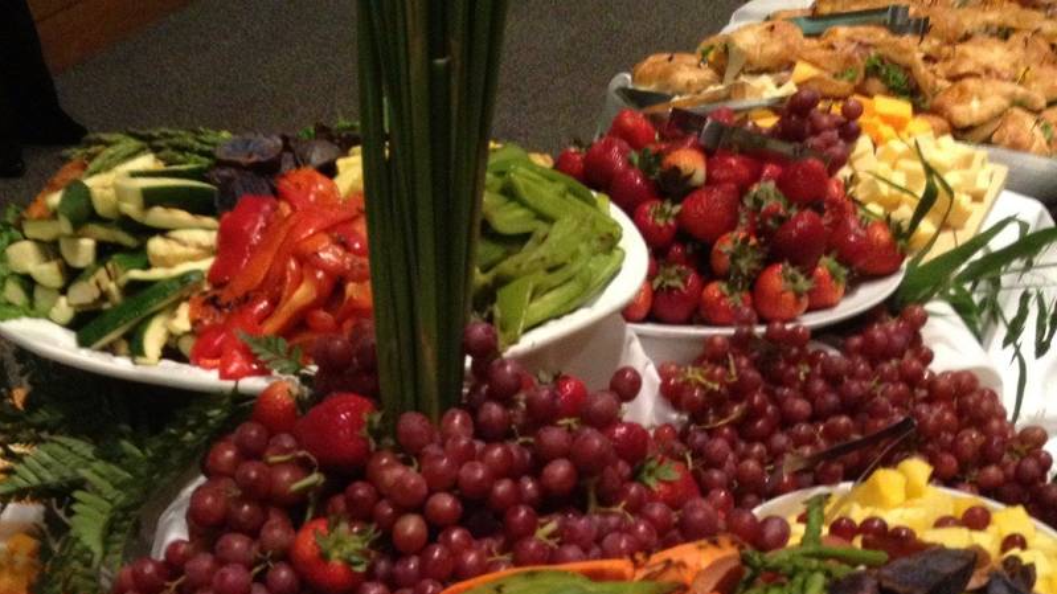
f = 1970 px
| estimated depth of the sliced zucchini at (139,308) | 4 feet |
| estimated depth of the spot at pixel (766,352) | 4 feet |
| estimated depth of the serving tong at (734,136) | 5 feet |
